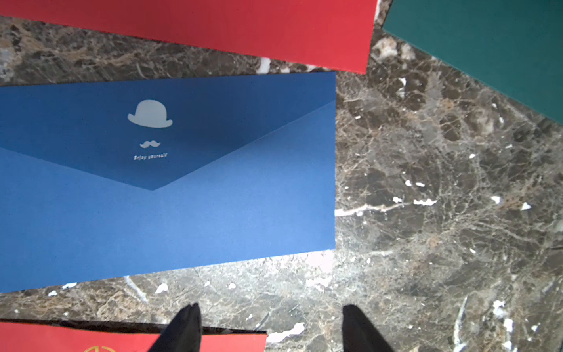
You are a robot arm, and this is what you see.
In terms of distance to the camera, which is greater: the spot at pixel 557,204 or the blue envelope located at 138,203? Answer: the spot at pixel 557,204
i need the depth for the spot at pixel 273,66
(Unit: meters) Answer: 0.155 m
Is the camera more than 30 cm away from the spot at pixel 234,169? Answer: nope
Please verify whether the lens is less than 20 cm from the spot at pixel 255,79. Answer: yep
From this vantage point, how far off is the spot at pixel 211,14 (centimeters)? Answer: 14.1 cm
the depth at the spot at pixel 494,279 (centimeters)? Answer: 22.9 cm
